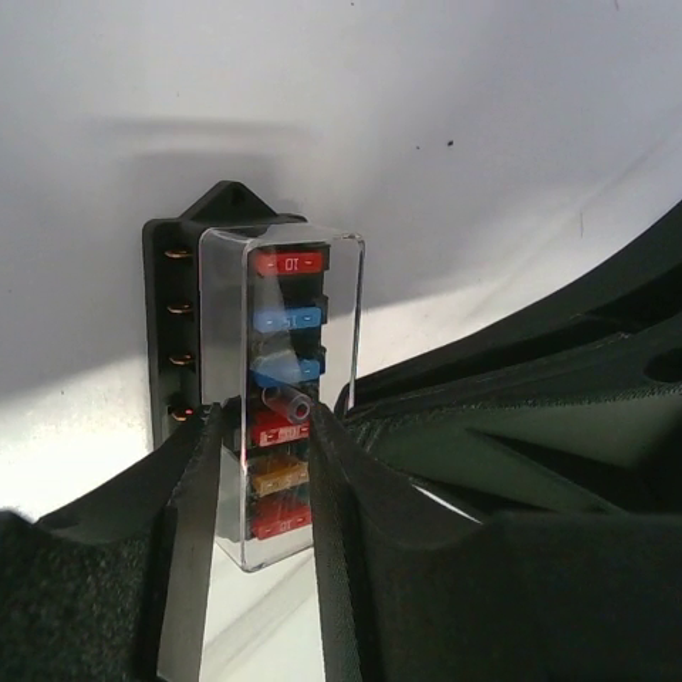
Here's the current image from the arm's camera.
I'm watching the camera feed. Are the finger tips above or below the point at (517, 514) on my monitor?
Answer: above
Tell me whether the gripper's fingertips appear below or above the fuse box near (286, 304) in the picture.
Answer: below
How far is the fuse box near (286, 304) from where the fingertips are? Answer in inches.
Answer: 1.2 in
